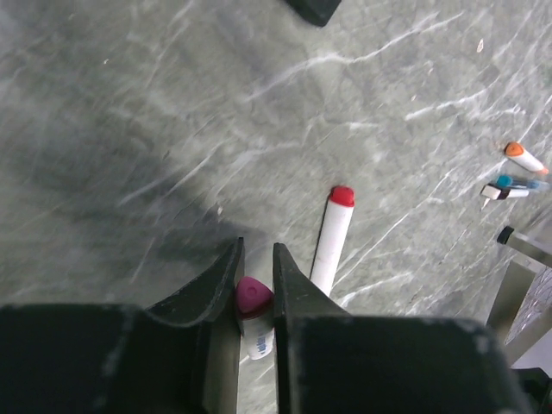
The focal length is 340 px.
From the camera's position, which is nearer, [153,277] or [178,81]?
[178,81]

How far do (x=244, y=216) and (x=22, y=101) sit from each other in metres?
0.09

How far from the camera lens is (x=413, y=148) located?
202 mm

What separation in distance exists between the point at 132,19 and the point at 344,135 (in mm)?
102

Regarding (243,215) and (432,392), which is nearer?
(432,392)

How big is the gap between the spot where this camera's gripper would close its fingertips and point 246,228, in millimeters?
12

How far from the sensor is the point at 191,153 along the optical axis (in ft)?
0.39

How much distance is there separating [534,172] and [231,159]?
366mm

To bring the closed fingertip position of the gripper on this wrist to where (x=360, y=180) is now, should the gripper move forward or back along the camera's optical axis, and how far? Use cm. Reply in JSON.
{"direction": "forward", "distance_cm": 3.5}

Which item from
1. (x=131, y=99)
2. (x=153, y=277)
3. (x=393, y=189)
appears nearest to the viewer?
(x=131, y=99)

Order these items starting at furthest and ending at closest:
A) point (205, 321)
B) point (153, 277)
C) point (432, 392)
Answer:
point (153, 277), point (205, 321), point (432, 392)

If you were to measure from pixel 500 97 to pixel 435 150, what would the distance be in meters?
0.07

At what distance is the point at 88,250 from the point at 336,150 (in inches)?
4.44

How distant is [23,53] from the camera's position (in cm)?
8.1

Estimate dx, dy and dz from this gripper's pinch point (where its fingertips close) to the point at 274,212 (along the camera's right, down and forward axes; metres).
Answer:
(0.006, -0.016, 0.007)

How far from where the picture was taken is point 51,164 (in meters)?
0.09

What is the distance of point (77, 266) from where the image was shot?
0.370ft

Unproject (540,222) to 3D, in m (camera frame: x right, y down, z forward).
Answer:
(0.401, 0.021, 0.504)

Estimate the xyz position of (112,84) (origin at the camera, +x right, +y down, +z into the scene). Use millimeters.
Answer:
(-46, -35, 94)

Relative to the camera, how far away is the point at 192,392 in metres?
0.06

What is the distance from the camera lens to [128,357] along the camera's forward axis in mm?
38

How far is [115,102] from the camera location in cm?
9.7

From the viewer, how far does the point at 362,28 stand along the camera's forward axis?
0.450 ft

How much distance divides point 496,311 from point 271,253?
46.1 cm

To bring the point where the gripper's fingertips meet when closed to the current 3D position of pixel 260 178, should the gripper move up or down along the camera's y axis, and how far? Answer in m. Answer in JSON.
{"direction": "up", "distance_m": 0.031}

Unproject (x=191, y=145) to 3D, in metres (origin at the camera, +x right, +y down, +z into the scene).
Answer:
(-0.029, -0.022, 0.117)

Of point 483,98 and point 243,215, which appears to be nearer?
point 243,215
